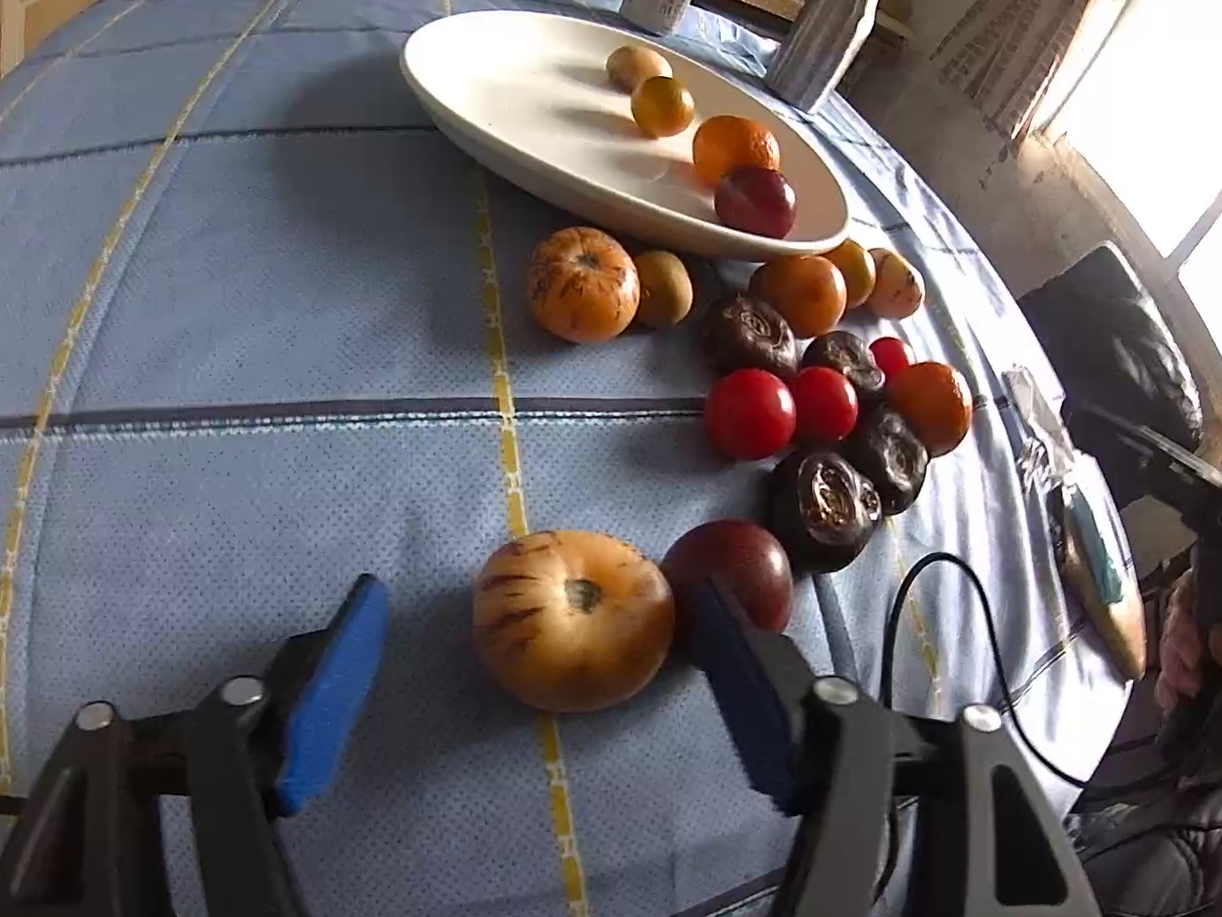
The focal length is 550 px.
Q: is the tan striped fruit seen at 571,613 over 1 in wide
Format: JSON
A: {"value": true}
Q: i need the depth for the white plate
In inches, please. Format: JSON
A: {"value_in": 10.2}
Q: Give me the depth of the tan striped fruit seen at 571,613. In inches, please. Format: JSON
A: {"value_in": 4.2}
